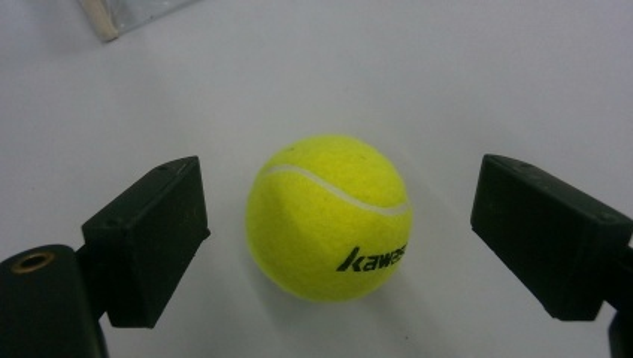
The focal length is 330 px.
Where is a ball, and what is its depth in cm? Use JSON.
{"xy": [329, 217], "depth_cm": 10.3}
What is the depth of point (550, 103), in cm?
19.0
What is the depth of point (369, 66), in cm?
20.3
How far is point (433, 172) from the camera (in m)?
0.176
